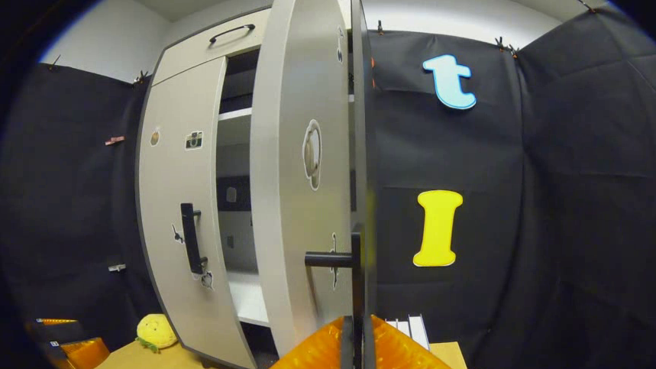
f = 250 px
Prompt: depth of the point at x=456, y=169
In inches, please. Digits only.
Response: 26

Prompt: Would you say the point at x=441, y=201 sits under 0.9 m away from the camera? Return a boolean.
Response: True

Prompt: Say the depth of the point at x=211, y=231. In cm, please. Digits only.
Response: 38

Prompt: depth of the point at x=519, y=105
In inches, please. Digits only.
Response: 23

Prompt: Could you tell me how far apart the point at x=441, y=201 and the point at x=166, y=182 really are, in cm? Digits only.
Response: 72

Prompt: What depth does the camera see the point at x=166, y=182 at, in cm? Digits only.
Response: 40

